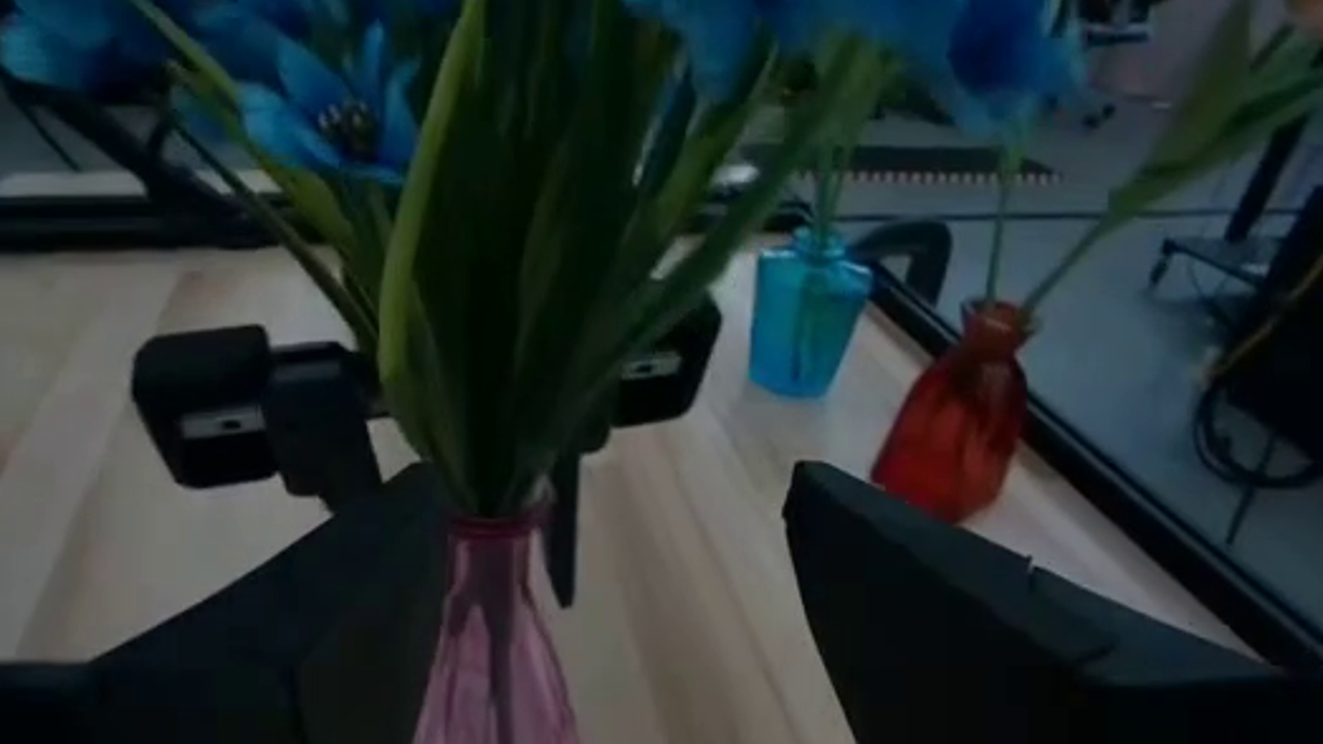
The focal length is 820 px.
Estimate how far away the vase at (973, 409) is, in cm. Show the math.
Real size ~ 5.8 cm
Edges: (916, 381), (1021, 433)
Size in the image = sqrt((1021 - 916)**2 + (433 - 381)**2) = 117 px
Depth = focal length * real size / size in the image = 820 * 5.8 / 117 = 40.6 cm
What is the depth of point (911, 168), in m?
3.431
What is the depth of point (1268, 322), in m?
1.887
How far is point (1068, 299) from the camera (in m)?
2.516
